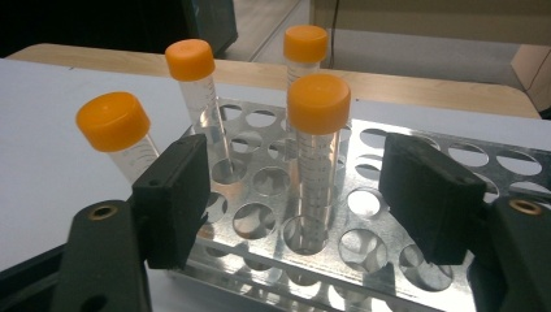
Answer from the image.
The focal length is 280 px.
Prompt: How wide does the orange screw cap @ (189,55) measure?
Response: 20 mm

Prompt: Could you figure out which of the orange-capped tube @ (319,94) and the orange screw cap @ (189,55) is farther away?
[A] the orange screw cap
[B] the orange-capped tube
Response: A

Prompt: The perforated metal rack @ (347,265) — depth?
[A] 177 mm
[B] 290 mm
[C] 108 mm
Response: C

